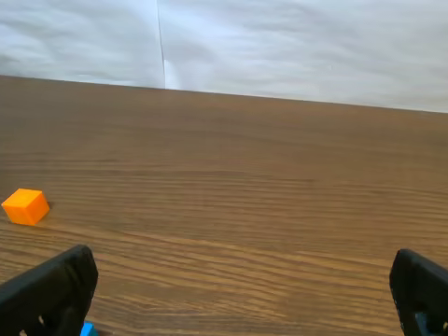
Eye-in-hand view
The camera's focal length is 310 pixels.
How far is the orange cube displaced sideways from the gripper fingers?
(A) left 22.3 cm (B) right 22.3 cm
A
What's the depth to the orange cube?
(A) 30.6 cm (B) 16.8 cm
A
